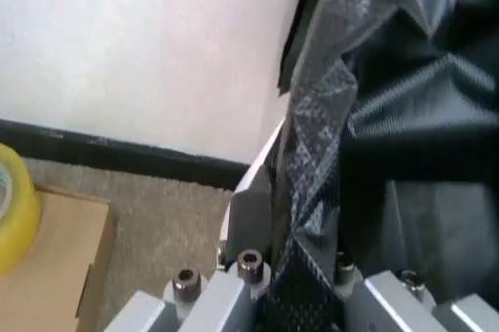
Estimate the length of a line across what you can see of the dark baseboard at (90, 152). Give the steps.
Real span ~ 4.4 cm
Edge pixels: (88, 165), (93, 136)
Span in pixels = sqrt((93 - 88)**2 + (165 - 136)**2) = 29 px
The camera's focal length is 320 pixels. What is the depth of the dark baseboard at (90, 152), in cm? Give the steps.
Distance from the camera = focal length * real span / span in pixels = 320 * 4.4 / 29 = 48.6 cm
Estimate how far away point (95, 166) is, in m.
0.494
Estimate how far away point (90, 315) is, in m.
0.383
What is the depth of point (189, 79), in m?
0.401
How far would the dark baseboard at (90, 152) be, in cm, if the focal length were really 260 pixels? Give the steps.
Distance from the camera = focal length * real span / span in pixels = 260 * 4.4 / 29 = 39.4 cm
